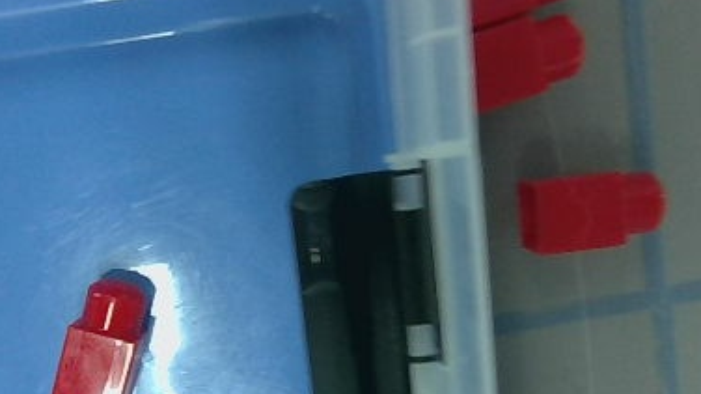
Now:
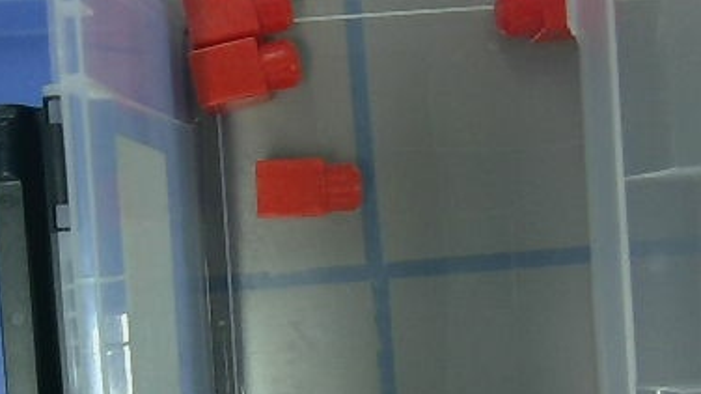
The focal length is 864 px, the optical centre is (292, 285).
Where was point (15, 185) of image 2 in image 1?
[333, 290]
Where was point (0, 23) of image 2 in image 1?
[167, 20]
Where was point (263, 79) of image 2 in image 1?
[544, 71]
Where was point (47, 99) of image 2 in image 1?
[393, 175]
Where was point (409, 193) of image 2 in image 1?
[697, 199]
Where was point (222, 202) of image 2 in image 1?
hidden
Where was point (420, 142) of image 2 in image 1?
out of view
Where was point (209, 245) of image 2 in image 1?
hidden
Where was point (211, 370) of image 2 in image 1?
out of view
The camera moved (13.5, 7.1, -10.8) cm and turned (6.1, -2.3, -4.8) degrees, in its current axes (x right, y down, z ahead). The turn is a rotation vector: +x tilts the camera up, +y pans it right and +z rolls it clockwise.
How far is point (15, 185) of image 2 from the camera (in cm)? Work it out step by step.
Same point in image 1: (333, 290)
Lens distortion: small
With the camera's turn undone = (333, 290) rotated by (-6.1, 2.3, 4.8) degrees = (364, 387)
Disparity in x = 364 - 15 = 349 px
Pixels from centre = 364 - 292 = 72 px
Depth = (focal length · move right - pixels from centre · move ahead) / disparity = (864 · 13.5 - 72 · (-10.8)) / 349 = (11664 - (-777.6)) / 349 = 12441.6 / 349 = 35.6 cm
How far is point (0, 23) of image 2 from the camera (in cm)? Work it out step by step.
Same point in image 1: (167, 20)
Lens distortion: small
With the camera's turn undone = (167, 20) rotated by (-6.1, 2.3, 4.8) degrees = (223, 111)
Disparity in x = 223 - 0 = 223 px
Pixels from centre = 223 - 292 = -69 px
Depth = (focal length · move right - pixels from centre · move ahead) / disparity = (864 · 13.5 - (-69) · (-10.8)) / 223 = (11664 - 745.2) / 223 = 10918.8 / 223 = 49.0 cm
